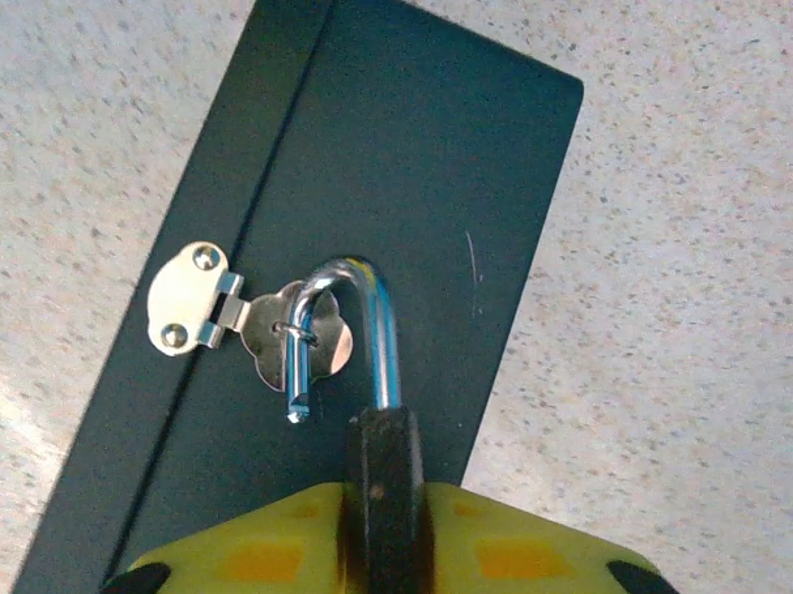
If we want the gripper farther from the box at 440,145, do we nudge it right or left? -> Left
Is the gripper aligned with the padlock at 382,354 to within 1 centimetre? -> No
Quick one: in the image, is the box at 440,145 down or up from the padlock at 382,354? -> Up
